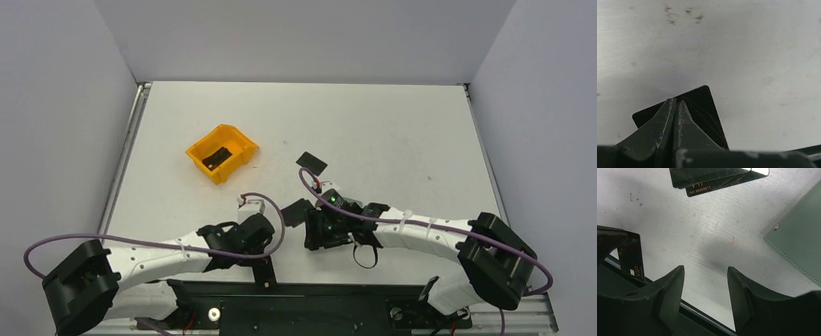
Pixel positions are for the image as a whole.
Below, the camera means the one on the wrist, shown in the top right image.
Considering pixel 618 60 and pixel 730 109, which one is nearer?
pixel 618 60

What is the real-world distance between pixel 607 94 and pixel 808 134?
0.527 feet

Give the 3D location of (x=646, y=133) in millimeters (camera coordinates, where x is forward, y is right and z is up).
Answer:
(89, -25, -19)

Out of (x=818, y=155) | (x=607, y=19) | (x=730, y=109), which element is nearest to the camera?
(x=607, y=19)

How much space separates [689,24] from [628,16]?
0.113ft

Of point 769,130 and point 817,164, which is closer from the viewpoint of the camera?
point 769,130

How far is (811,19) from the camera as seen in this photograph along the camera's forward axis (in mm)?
156

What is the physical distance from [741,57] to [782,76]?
3.6 cm

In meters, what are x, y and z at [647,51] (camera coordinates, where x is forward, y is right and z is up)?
(0.132, -0.036, 0.019)

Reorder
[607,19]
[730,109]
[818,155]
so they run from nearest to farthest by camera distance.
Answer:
[607,19], [730,109], [818,155]

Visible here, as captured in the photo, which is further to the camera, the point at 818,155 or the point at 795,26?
the point at 818,155

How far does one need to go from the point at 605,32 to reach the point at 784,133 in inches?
5.98

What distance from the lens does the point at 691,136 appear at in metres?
0.088

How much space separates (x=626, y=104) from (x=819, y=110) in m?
0.147

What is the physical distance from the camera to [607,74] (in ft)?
0.428

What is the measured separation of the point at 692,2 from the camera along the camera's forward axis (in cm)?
12.8

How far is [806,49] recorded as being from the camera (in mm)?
165

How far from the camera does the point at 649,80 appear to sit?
0.459 feet

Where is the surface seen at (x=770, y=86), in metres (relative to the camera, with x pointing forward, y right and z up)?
(0.169, 0.043, -0.002)

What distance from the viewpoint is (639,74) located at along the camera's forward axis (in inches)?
5.37

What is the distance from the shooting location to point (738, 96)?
0.164 m

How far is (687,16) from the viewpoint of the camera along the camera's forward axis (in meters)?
0.131
